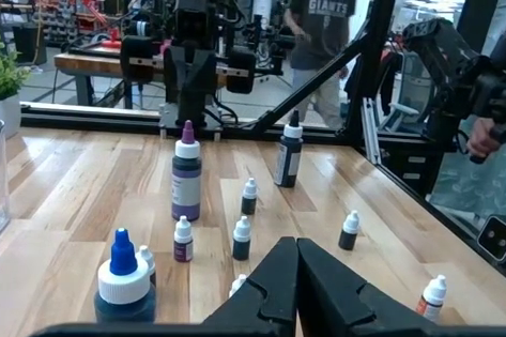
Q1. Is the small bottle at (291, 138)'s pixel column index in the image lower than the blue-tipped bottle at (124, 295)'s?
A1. No

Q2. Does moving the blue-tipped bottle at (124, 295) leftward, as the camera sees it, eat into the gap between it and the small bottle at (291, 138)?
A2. No

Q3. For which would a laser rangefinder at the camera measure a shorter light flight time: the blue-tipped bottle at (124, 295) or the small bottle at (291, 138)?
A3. The blue-tipped bottle

